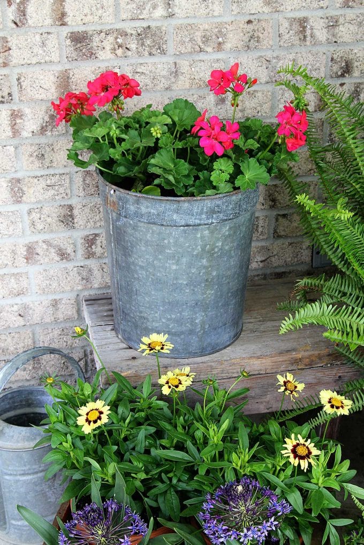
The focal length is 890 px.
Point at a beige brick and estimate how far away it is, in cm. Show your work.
Pixel: (115, 43)
Edges: (65, 47), (166, 39)
Apparent size = √((166 - 65)² + (47 - 39)²) = 101 px
True size ≈ 18.4 cm
Distance from the camera = focal length × true size / apparent size = 890 × 18.4 / 101 = 162.1 cm
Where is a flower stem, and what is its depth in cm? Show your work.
Pixel: (99, 358)
Edges: (86, 335), (111, 383)
Apparent size = √((111 - 86)² + (383 - 335)²) = 54 px
True size ≈ 9.2 cm
Distance from the camera = focal length × true size / apparent size = 890 × 9.2 / 54 = 151.6 cm
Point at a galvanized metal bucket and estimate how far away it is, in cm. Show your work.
Pixel: (179, 266)
Edges: (161, 197), (202, 354)
Apparent size = √((202 - 161)² + (354 - 197)²) = 162 px
True size ≈ 27.3 cm
Distance from the camera = focal length × true size / apparent size = 890 × 27.3 / 162 = 150.0 cm
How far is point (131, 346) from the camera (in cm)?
160.0
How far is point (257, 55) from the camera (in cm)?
168.2
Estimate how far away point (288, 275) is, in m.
1.889
